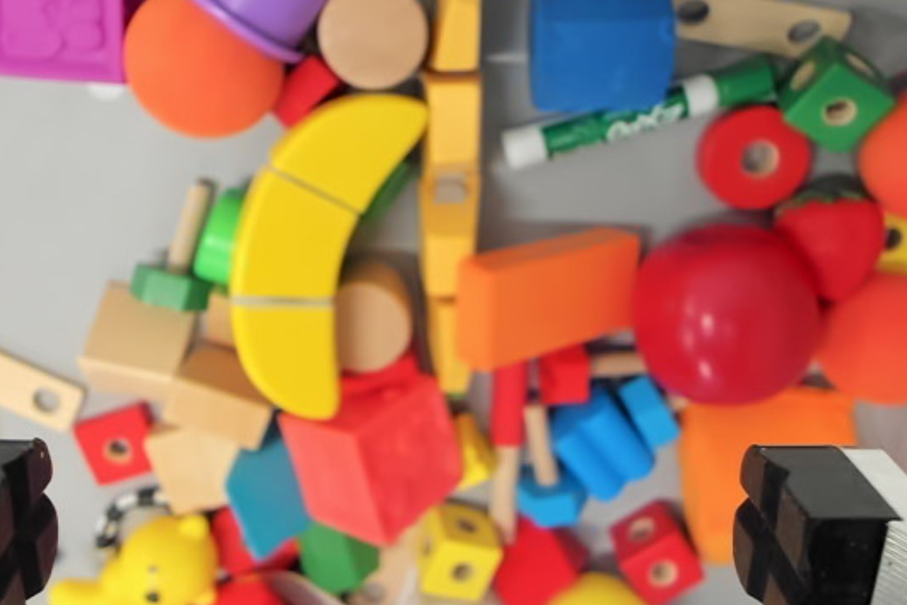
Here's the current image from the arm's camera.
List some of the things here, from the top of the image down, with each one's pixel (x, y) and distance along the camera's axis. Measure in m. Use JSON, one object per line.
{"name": "green marker", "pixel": [754, 79], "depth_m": 0.377}
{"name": "orange rectangular block", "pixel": [528, 301], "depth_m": 0.365}
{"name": "red ball", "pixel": [723, 313], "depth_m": 0.350}
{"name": "red cube block", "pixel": [564, 376], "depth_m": 0.400}
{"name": "blue cube block", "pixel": [641, 399], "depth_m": 0.414}
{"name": "red cube block", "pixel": [111, 445], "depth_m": 0.444}
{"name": "orange rectangular block", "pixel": [713, 445], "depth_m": 0.413}
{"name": "red cube block", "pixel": [390, 455], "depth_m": 0.378}
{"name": "blue cube block", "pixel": [263, 493], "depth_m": 0.400}
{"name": "blue cube block", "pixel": [561, 505], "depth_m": 0.423}
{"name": "red cube block", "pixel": [234, 558], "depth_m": 0.446}

